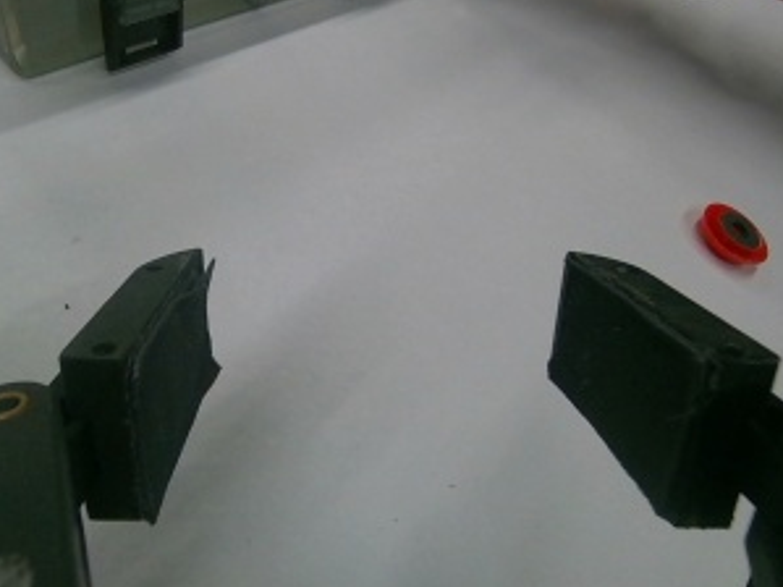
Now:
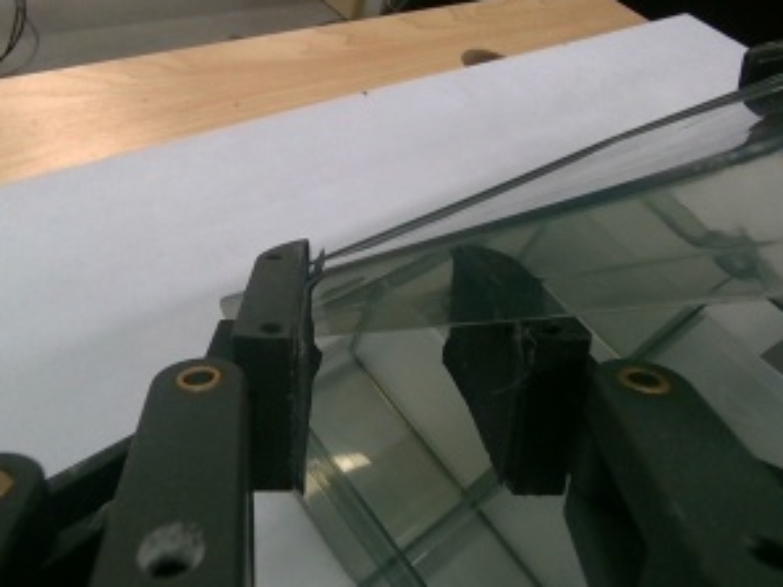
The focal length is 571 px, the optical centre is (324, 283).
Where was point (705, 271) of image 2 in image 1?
moved
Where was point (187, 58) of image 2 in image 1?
out of view
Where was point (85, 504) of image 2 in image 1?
on the gripper
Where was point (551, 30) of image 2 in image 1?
out of view
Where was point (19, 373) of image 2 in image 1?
out of view
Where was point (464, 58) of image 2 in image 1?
out of view
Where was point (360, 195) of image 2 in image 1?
out of view
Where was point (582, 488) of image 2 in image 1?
on the gripper
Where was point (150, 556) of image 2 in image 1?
on the gripper
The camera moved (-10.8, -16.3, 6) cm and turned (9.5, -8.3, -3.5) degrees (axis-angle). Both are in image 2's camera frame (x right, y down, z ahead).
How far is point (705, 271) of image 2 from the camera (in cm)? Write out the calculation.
Same point in image 1: it moved, so can't triangulate
Depth by eye: about 6.4 cm
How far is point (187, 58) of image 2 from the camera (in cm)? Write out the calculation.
Same point in image 1: out of view, so can't triangulate
Depth by eye: about 34.4 cm
